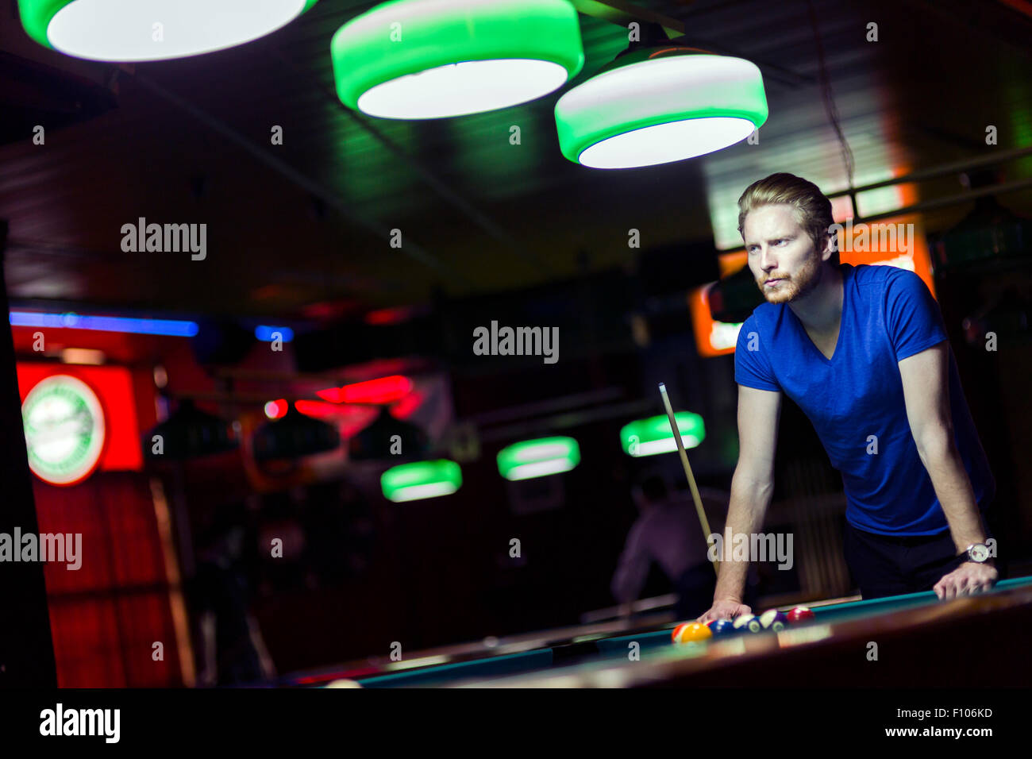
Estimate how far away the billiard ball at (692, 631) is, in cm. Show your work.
Edge pixels: (671, 635), (711, 631)
Physical size ≈ 9.4 cm
Size in the image = sqrt((711 - 671)^2 + (635 - 631)^2) = 40 px
Focal length ≈ 1120 px
Distance from the camera = focal length * physical size / size in the image = 1120 * 9.4 / 40 = 263.2 cm
